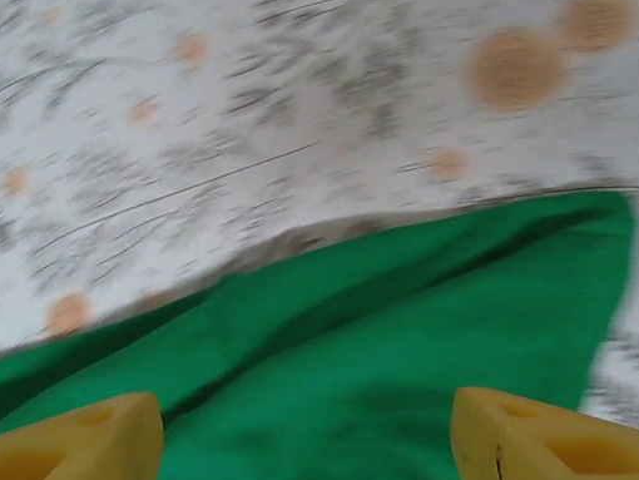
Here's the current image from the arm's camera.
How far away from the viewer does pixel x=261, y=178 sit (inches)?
around 9 in
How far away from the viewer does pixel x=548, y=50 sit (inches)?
around 8 in
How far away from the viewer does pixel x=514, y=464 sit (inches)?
around 3 in
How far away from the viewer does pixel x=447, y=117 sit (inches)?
around 9 in
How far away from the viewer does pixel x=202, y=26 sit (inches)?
around 10 in
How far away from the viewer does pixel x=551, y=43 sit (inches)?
around 8 in
